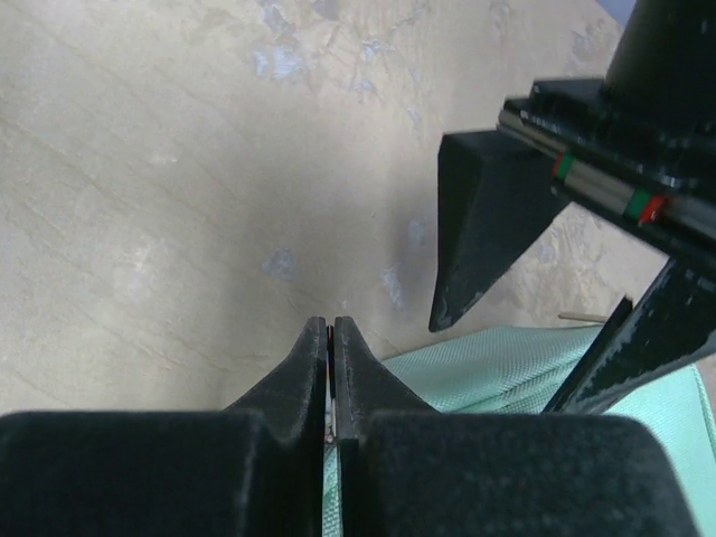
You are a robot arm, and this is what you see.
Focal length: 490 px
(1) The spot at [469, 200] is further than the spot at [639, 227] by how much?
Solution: About 4.6 cm.
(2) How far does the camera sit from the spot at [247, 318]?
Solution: About 22.9 cm.
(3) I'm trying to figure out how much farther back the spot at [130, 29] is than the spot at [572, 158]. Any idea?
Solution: About 7.9 cm.
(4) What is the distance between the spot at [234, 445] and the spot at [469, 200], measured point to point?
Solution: About 15.2 cm.
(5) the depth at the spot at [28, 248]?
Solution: About 18.5 cm.
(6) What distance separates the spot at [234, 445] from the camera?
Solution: About 3.2 cm.
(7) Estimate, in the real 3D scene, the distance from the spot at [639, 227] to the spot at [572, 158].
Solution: About 2.7 cm.
